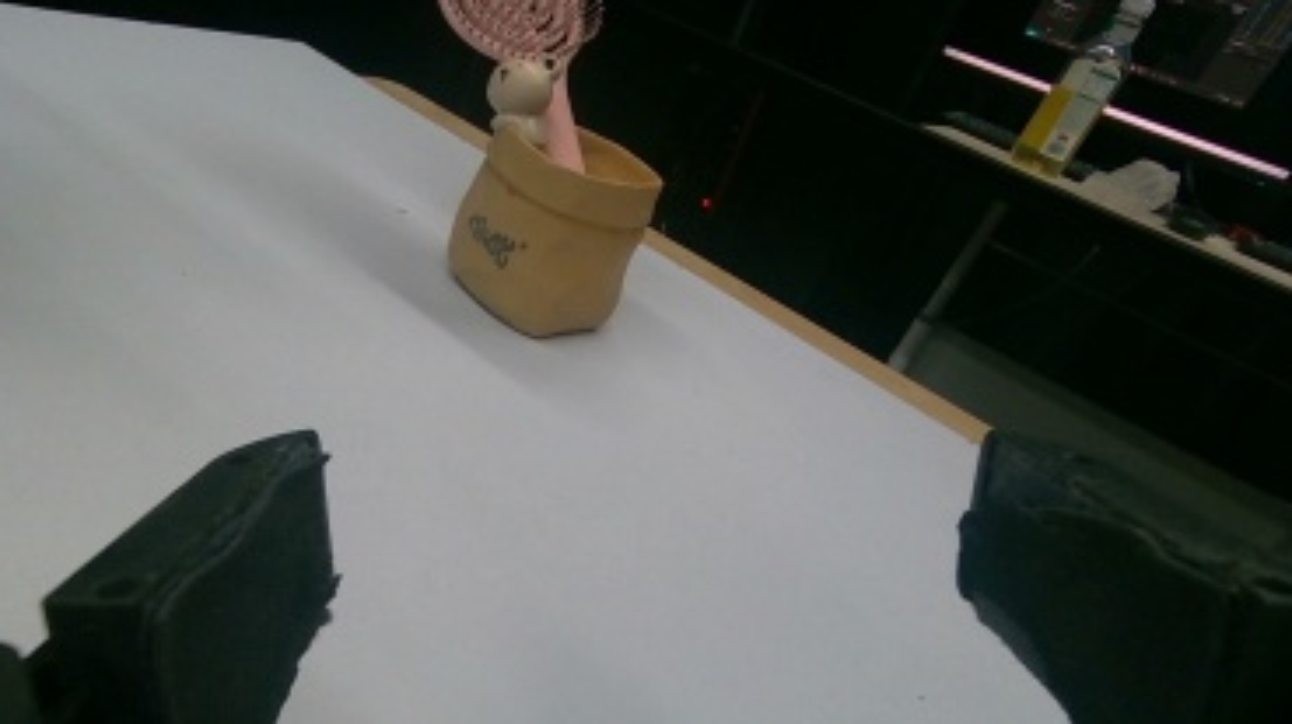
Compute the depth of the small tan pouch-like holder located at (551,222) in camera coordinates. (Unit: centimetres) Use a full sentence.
From the viewpoint of this photo, the small tan pouch-like holder located at (551,222) is 31.1 centimetres away.
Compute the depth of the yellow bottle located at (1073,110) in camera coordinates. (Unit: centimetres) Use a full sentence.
From the viewpoint of this photo, the yellow bottle located at (1073,110) is 110.8 centimetres away.
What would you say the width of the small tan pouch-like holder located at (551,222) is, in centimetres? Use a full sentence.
Width-wise, the small tan pouch-like holder located at (551,222) comes in at 7.8 centimetres.
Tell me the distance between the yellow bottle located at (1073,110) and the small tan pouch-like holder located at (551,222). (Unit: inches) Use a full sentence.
The actual distance between the yellow bottle located at (1073,110) and the small tan pouch-like holder located at (551,222) is close to 45.0 inches.
